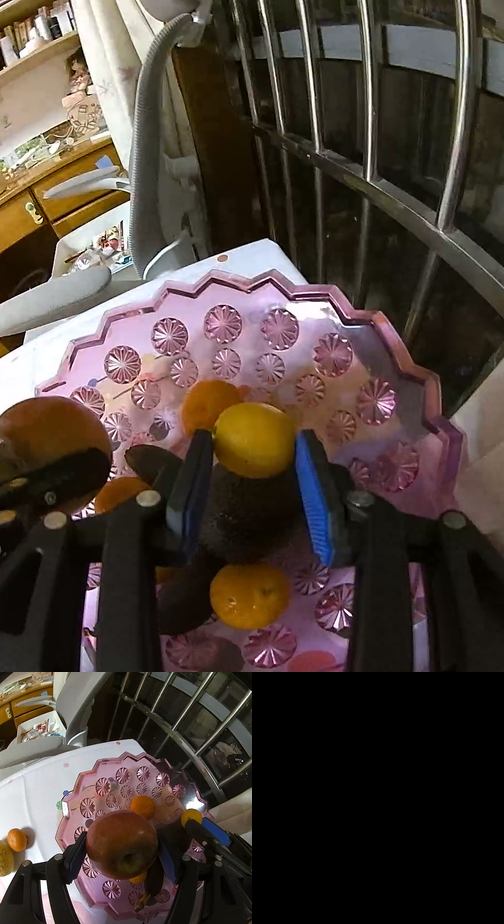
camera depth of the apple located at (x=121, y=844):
7.9 cm
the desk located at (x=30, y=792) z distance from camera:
18.3 cm
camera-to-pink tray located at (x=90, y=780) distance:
16.5 cm
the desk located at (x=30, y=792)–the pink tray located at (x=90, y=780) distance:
14.1 cm
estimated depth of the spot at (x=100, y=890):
11.2 cm
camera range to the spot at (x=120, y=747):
30.0 cm
